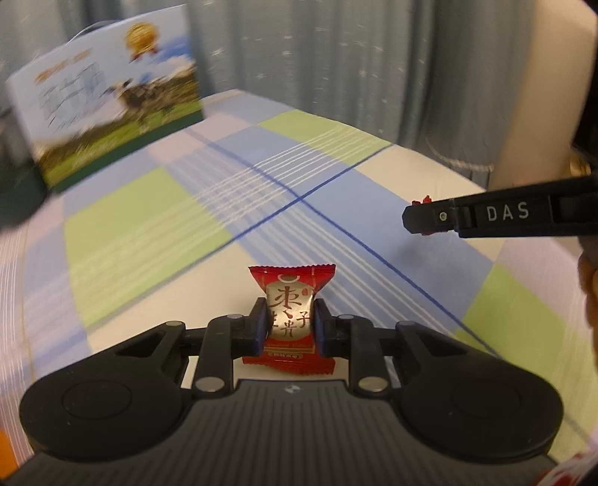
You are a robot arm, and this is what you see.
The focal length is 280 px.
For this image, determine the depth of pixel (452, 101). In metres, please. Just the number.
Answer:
0.909
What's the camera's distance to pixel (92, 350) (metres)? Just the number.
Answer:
0.153
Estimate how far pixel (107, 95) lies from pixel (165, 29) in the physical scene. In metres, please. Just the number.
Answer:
0.125
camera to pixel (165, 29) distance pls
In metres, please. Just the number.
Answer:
0.286
